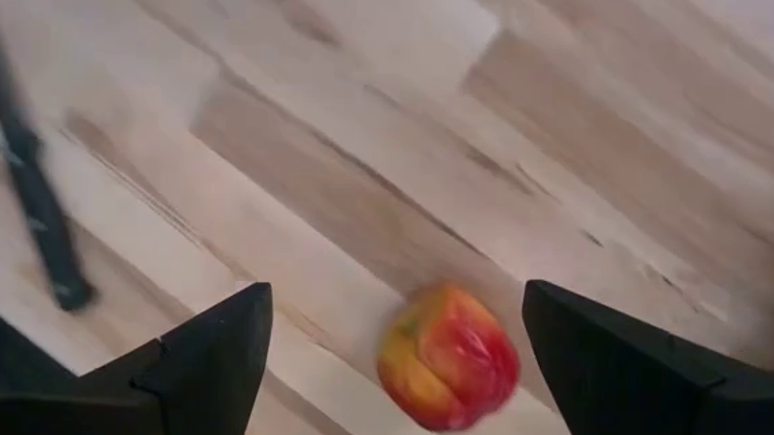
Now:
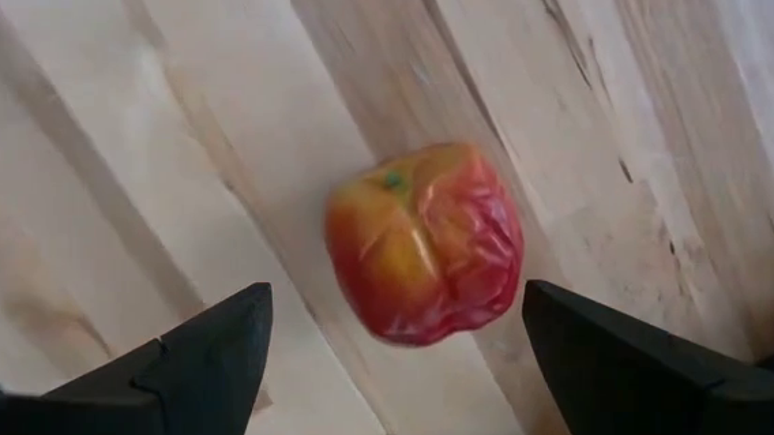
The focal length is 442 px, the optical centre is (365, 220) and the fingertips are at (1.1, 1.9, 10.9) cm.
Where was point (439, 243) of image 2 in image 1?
[438, 373]
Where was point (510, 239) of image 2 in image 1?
[487, 351]
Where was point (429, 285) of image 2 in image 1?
[444, 399]
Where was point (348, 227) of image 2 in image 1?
[387, 374]
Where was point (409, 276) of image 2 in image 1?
[430, 396]
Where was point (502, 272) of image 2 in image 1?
[488, 376]
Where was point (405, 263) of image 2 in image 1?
[424, 390]
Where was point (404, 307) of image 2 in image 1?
[437, 416]
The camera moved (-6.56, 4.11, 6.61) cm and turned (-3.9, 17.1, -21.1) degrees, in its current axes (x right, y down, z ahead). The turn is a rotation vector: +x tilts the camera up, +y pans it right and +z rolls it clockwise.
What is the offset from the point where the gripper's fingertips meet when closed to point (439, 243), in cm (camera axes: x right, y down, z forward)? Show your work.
Same point in image 1: (438, 373)
Lens distortion: small
With the camera's turn undone = (438, 373) rotated by (3.9, -17.1, 21.1) degrees = (254, 334)
Shift in x = 254 − 439 = -185 px
Pixels from centre = 254 − 365 = -111 px
Depth = (focal length × move right − pixels from centre × move ahead) / shift = (442 × (-6.56) − (-111) × 6.61) / (-185) = (-2899.52 − (-733.71)) / (-185) = -2165.81 / (-185) = 11.7 cm
Right of the camera = (x − centre x) × depth / focal length = (439 − 365) × 11.7 / 442 = 2.0 cm
Down from the camera = (y − centre y) × depth / focal length = (243 − 220) × 11.7 / 442 = 0.6 cm
From the fingertips = (right, down, depth) − fingertips = (2.0, 0.6, 11.7) − (1.1, 1.9, 10.9) = (0.9, -1.3, 0.8) cm
Between the fingers? maybe
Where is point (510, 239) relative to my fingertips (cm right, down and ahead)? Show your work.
Same point in image 1: (487, 351)
Lens distortion: small
With the camera's turn undone = (487, 351) rotated by (3.9, -17.1, 21.1) degrees = (307, 327)
Shift in x = 307 − 510 = -203 px
Pixels from centre = 307 − 365 = -58 px
Depth = (focal length × move right − pixels from centre × move ahead) / shift = (442 × (-6.56) − (-58) × 6.61) / (-203) = (-2899.52 − (-383.38)) / (-203) = -2516.14 / (-203) = 12.4 cm
Right of the camera = (x − centre x) × depth / focal length = (510 − 365) × 12.4 / 442 = 4.1 cm
Down from the camera = (y − centre y) × depth / focal length = (239 − 220) × 12.4 / 442 = 0.5 cm
From the fingertips = (right, down, depth) − fingertips = (4.1, 0.5, 12.4) − (1.1, 1.9, 10.9) = (3.0, -1.4, 1.5) cm
Between the fingers? no
